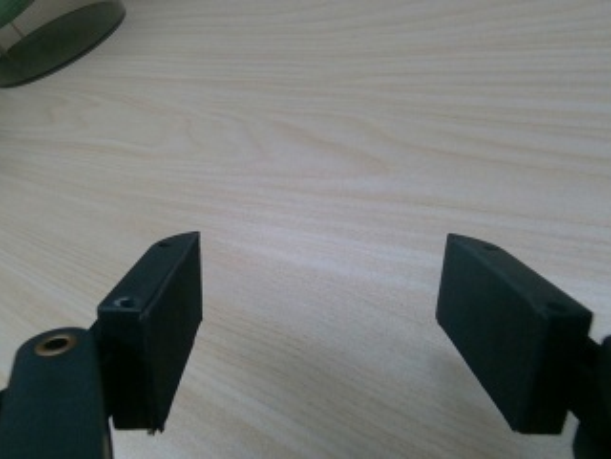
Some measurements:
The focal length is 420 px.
I'm wondering how far pixel column 457, row 394 is from pixel column 205, row 163. Give it in cm. A rough figure will do. Just the number. 15
Measure how much further back pixel column 205, row 163 is relative to pixel column 218, row 327. Give it in cm. A rough figure will do. Just the number. 6
Range to pixel column 581, row 21, in cm? A rough figure will do. Just the number. 19
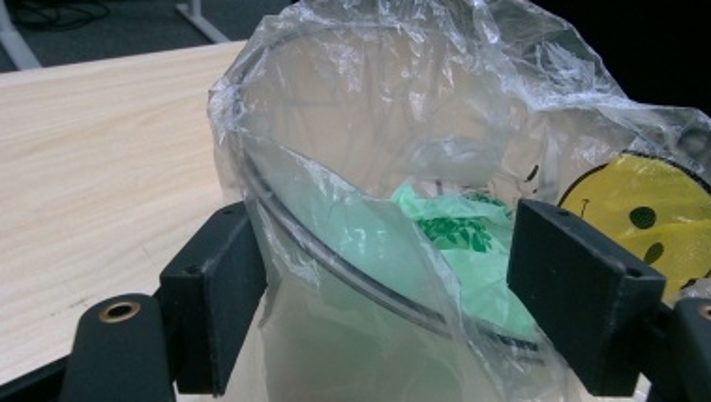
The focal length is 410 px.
I'm wondering how far pixel column 214, row 295 is from pixel column 580, row 354. Give it in cm. A rough figure will do. Just the number. 7
Measure how much further back pixel column 436, row 145 is relative to pixel column 580, row 354. Give it in cm. A rough figure will do. Just the number. 12
Range to pixel column 21, row 47, in cm? A rough figure will do. Just the number. 147
